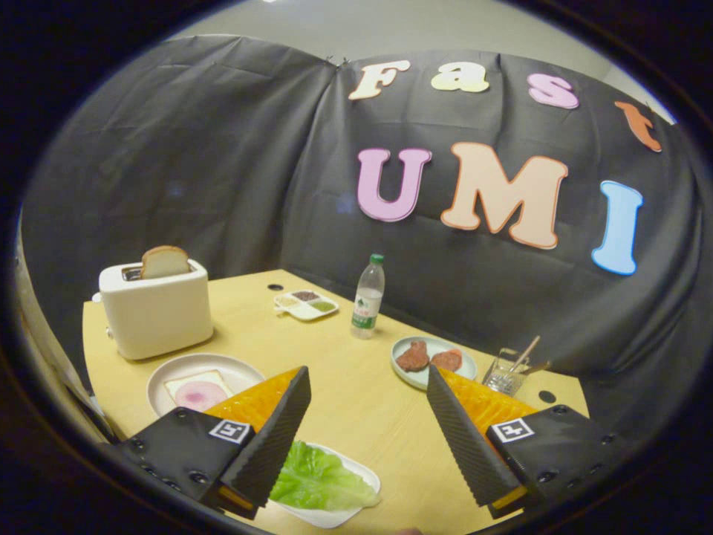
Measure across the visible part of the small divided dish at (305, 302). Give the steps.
Actual size ≈ 18.1 cm
Edges: (275, 305), (338, 305)
Size in the image = 338 − 275 = 63 px
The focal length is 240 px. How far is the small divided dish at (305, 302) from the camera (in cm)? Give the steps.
Distance = focal length × actual size ÷ size in the image = 240 × 18.1 ÷ 63 = 69.0 cm
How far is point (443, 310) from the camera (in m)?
0.750
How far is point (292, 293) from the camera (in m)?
0.725
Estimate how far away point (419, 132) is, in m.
0.691
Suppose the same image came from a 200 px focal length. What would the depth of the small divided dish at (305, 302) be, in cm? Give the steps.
Distance = focal length × actual size ÷ size in the image = 200 × 18.1 ÷ 63 = 57.5 cm
